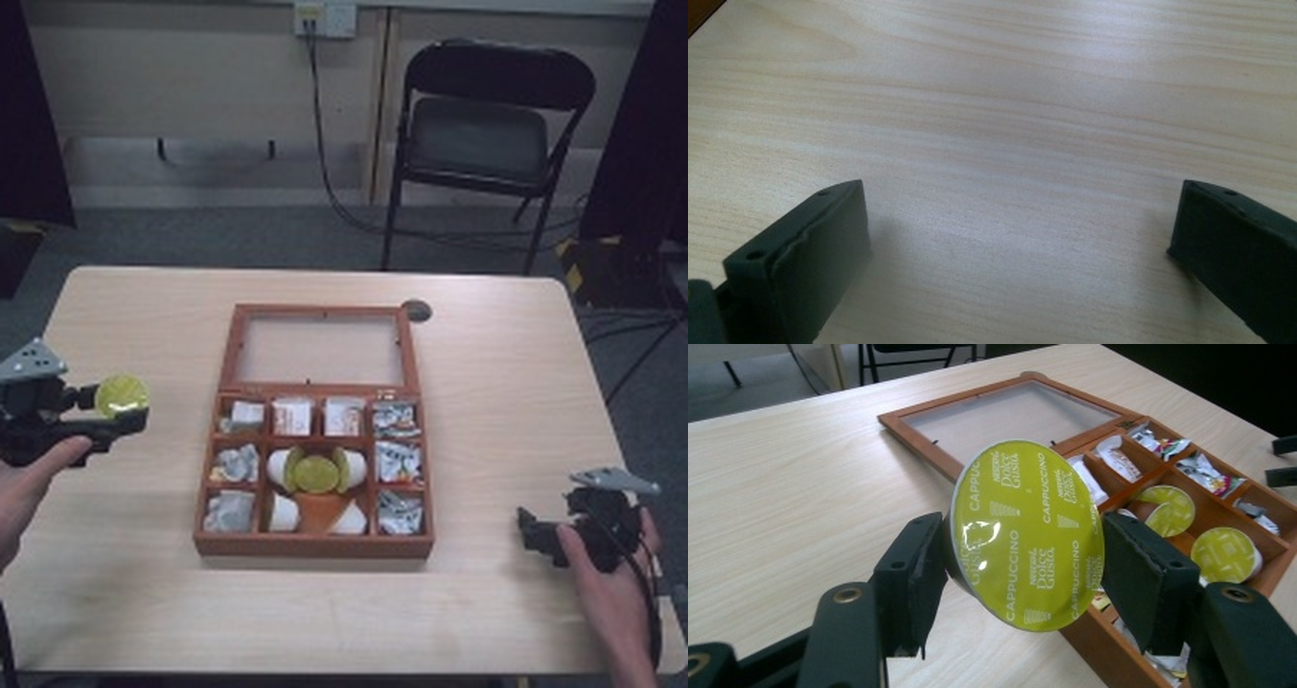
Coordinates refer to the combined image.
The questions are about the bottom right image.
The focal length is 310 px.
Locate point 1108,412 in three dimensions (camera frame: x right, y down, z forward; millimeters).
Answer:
(145, -131, 391)

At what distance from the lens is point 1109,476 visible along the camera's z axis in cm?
29.6

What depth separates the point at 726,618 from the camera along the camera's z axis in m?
0.214

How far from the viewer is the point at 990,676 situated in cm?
21.6

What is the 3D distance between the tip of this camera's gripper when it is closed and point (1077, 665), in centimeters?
16.3

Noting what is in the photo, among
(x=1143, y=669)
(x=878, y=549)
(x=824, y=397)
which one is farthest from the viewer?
(x=824, y=397)

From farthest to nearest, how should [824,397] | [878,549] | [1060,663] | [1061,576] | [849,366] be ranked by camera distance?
1. [849,366]
2. [824,397]
3. [878,549]
4. [1060,663]
5. [1061,576]

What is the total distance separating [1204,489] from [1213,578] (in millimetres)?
86

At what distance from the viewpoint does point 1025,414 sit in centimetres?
42.2

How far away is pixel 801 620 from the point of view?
0.220 m

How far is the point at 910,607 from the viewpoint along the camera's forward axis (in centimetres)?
7.0

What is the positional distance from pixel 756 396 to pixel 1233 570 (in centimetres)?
176.4

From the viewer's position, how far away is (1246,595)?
2.46 inches

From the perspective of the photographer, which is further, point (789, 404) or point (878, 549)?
point (789, 404)

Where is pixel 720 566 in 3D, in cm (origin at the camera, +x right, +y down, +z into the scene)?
(-20.8, 3.9, 23.6)

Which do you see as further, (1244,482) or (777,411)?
(777,411)

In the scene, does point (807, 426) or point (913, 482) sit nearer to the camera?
point (913, 482)

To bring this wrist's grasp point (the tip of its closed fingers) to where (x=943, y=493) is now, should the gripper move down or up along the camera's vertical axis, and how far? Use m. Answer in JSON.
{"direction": "up", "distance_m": 0.030}

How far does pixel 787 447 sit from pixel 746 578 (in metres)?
0.153

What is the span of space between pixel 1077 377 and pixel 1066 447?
285 mm

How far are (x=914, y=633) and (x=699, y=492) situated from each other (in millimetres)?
320

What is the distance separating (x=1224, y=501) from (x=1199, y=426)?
255mm

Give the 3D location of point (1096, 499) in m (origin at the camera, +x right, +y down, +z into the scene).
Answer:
(0.097, -0.016, 0.293)

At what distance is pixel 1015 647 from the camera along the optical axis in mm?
231

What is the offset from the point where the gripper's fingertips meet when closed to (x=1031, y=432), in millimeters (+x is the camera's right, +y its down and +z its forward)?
(41, -116, 286)

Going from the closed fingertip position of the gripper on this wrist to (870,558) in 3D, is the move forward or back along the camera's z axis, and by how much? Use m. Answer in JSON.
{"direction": "forward", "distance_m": 0.146}

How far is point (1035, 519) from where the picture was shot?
0.304 feet
